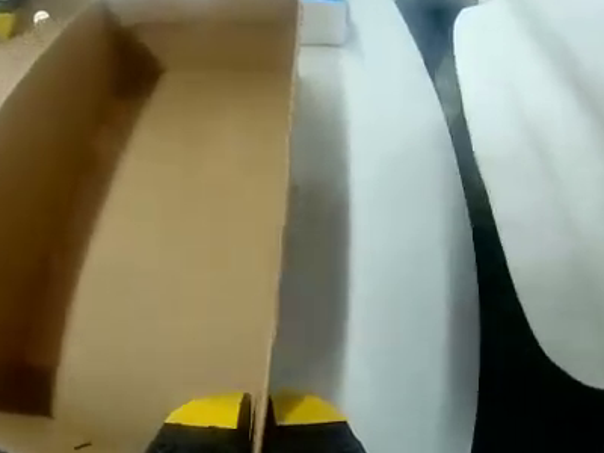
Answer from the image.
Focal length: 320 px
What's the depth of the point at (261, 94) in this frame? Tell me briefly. Depth: 21.9 centimeters.
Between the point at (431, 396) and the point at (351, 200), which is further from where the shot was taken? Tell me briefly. That's the point at (351, 200).
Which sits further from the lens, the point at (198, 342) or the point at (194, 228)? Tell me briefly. The point at (194, 228) lies farther out.
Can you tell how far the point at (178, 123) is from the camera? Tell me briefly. I'd say 20.2 centimeters.
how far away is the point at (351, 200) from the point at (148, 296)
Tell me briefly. About 13.1 centimeters apart.
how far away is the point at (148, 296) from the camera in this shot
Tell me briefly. Roughly 14.7 centimeters.
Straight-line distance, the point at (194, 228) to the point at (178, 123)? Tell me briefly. I'd say 8.6 centimeters.
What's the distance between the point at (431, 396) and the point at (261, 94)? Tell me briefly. ~22.2 centimeters
